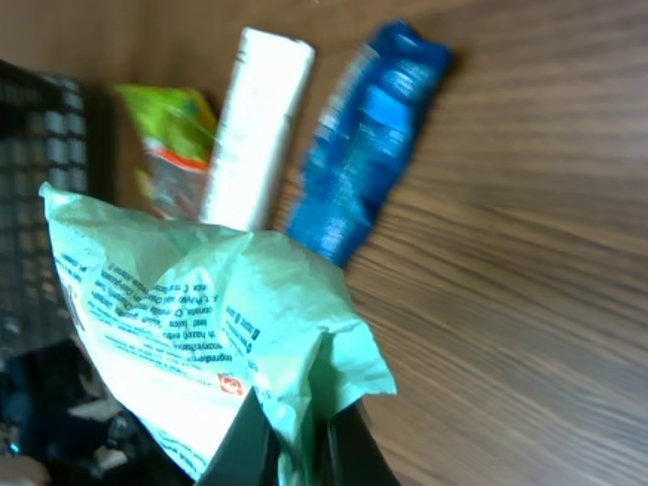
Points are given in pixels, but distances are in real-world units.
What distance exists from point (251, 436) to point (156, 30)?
0.530m

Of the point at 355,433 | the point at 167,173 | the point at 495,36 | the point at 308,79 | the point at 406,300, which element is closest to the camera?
the point at 355,433

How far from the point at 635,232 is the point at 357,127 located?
140mm

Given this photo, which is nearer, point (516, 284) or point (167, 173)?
point (516, 284)

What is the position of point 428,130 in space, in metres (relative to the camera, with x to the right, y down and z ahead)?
(0.058, -0.063, 0.269)

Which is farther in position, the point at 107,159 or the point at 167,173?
the point at 107,159

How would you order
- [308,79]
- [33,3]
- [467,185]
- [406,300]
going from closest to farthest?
[467,185], [406,300], [308,79], [33,3]

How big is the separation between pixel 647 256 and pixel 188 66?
0.412 m

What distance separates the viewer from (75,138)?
0.583m

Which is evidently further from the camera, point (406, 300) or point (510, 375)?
point (406, 300)

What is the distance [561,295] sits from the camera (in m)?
0.228

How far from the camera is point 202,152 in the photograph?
1.309 ft

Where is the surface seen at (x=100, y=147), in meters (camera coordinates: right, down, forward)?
(-0.293, -0.124, 0.612)

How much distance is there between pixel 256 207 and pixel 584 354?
0.761 ft

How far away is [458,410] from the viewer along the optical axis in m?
0.278

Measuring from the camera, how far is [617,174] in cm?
20.5

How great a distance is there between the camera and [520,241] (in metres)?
0.238

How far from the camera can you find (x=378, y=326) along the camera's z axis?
31.6 cm

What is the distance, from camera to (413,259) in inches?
11.33

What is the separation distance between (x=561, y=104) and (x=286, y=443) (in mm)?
202

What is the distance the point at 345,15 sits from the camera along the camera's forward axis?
0.303m

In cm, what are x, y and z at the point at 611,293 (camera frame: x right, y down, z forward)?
(12.3, 2.2, 21.2)

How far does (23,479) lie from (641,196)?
56.2 cm
